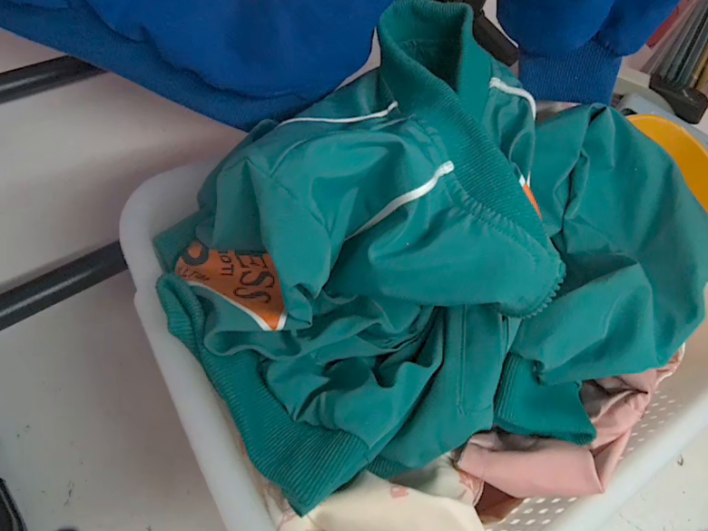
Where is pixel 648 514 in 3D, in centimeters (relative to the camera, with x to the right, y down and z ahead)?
(21.0, 16.3, 43.4)

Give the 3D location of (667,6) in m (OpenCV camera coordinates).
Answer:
(0.175, -0.136, 0.323)

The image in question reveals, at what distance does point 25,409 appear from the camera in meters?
0.369

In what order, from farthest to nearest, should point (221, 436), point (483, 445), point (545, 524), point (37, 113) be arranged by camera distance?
1. point (37, 113)
2. point (483, 445)
3. point (545, 524)
4. point (221, 436)

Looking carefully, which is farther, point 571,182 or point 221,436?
point 571,182

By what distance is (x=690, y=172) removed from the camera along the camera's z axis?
56.3 cm

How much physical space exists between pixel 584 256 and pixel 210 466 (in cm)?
24.6

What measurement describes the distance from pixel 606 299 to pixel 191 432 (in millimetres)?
214

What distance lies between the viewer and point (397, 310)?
32.5cm

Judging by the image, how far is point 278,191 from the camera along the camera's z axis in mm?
254

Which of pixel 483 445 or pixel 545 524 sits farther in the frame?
pixel 483 445

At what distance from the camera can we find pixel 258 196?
25.7 cm

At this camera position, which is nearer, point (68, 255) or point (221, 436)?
point (221, 436)

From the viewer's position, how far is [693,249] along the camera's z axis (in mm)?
366

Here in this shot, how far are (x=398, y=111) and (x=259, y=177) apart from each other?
0.115 metres

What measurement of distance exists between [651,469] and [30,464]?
0.340 metres

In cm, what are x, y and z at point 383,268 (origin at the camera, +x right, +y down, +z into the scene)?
(1.4, 0.0, 27.8)

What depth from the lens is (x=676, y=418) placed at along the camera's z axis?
0.349m

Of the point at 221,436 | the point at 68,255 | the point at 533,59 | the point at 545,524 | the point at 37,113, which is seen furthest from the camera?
the point at 37,113

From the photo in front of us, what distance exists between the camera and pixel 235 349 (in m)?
0.290

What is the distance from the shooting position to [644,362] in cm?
32.3

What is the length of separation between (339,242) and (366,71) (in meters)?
0.164

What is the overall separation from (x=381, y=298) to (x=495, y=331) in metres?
0.061
